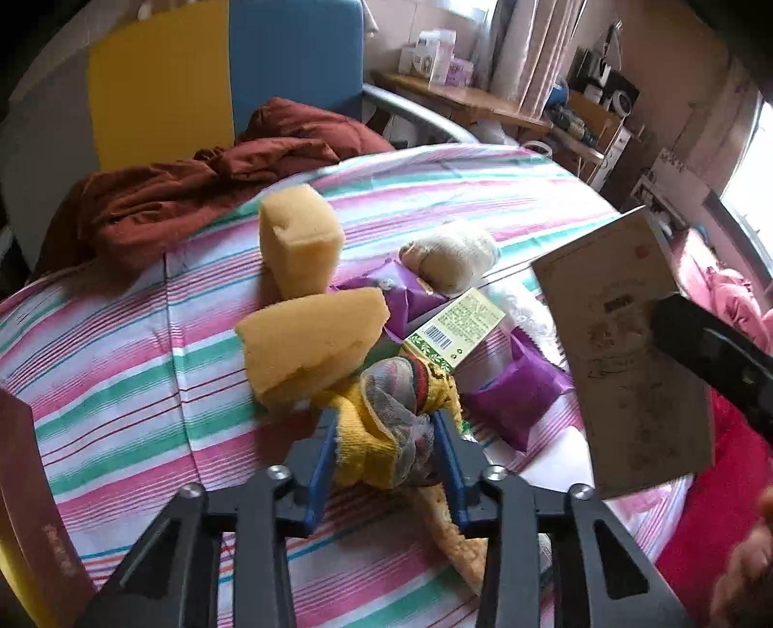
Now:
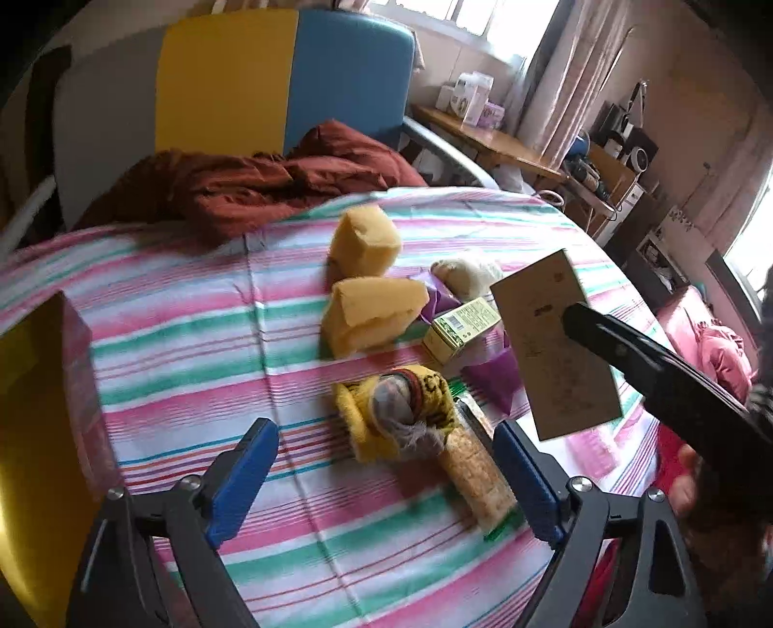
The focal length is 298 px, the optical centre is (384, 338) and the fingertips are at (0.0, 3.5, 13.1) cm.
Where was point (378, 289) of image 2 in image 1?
[298, 320]
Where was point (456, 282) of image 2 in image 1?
[435, 271]
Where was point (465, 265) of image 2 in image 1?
[446, 245]
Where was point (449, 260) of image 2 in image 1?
[422, 240]
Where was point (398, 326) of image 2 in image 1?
[346, 365]
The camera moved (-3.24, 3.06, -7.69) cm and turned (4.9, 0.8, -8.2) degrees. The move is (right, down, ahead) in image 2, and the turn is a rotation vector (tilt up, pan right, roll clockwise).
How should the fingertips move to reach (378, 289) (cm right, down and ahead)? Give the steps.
In image 1: (298, 320)
Lens distortion: small
Corrected for the turn = (298, 320) rotated by (-4.9, -0.8, 8.2) degrees = (295, 333)
Disparity in x = 295 - 378 = -83 px
Pixels from centre = 295 - 384 = -89 px
Depth = (focal length · move right - pixels from centre · move ahead) / disparity = (298 · (-3.24) - (-89) · (-7.69)) / (-83) = (-965.52 - 684.41) / (-83) = -1649.93 / (-83) = 19.9 cm
Right of the camera = (x - centre x) · depth / focal length = (378 - 384) · 19.9 / 298 = -0.4 cm
Down from the camera = (y - centre y) · depth / focal length = (289 - 338) · 19.9 / 298 = -3.3 cm
From the fingertips = (right, down, depth) - fingertips = (-0.4, -3.3, 19.9) - (0.0, 3.5, 13.1) = (-0.4, -6.8, 6.8) cm
Is that point where the fingertips would close? no
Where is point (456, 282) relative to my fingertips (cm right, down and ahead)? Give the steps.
In image 1: (435, 271)
Lens distortion: small
Corrected for the turn = (435, 271) rotated by (-4.9, -0.8, 8.2) degrees = (437, 305)
Disparity in y = 305 - 282 = 23 px
Pixels from centre = 305 - 338 = -33 px
Depth = (focal length · move down - pixels from centre · move ahead) / disparity = (298 · 3.06 - (-33) · (-7.69)) / 23 = (911.88 - 253.77) / 23 = 658.11 / 23 = 28.6 cm
Right of the camera ≈ 7.1 cm
Down from the camera ≈ -5.6 cm
From the fingertips = (right, down, depth) - fingertips = (7.1, -5.6, 28.6) - (0.0, 3.5, 13.1) = (7.1, -9.1, 15.5) cm
Is that point where the fingertips would close? no
